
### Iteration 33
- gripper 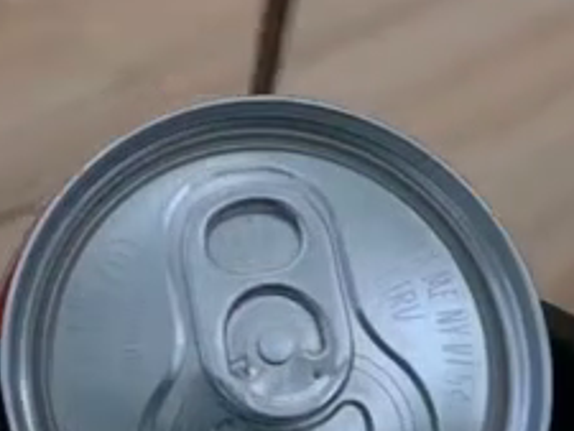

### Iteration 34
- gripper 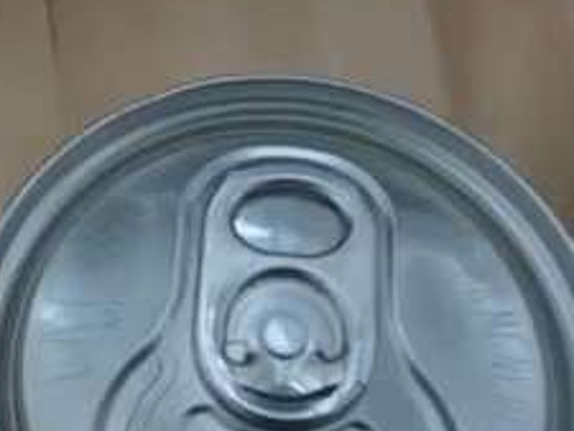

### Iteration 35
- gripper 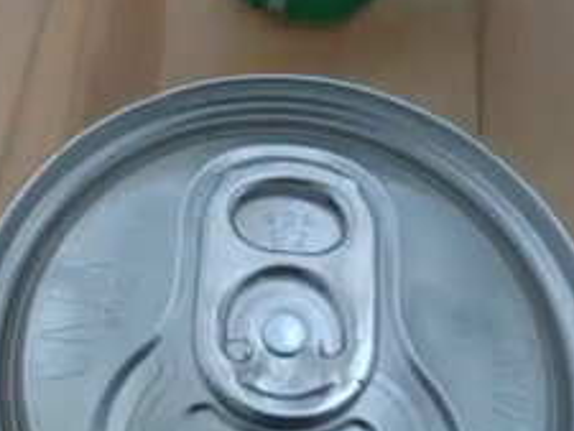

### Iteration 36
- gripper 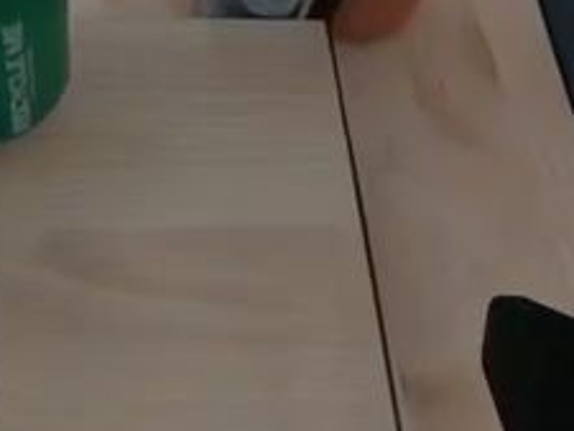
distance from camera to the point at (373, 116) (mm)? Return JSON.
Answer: {"result_mm": 389}
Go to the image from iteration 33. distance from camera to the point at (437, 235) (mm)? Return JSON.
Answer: {"result_mm": 90}
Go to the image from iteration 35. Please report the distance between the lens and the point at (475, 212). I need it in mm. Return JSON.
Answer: {"result_mm": 84}
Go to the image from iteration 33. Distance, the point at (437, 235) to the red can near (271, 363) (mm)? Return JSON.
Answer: {"result_mm": 23}
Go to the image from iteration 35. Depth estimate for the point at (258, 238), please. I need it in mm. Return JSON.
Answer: {"result_mm": 79}
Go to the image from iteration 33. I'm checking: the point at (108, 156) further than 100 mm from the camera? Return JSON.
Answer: {"result": false}
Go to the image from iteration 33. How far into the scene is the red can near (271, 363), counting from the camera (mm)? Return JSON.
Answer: {"result_mm": 80}
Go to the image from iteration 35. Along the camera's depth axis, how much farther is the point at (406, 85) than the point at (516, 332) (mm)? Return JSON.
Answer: {"result_mm": 229}
